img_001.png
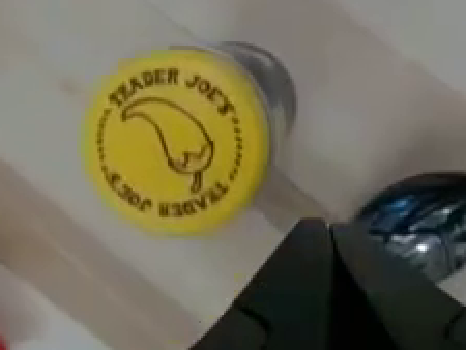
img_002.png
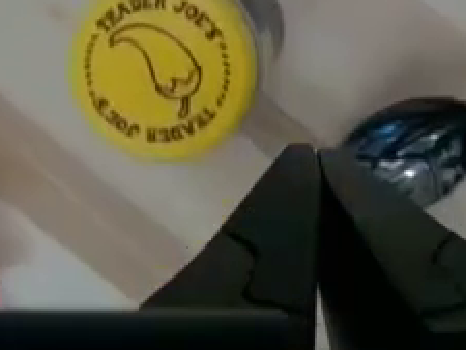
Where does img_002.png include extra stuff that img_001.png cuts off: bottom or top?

bottom

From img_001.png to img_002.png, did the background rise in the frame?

yes

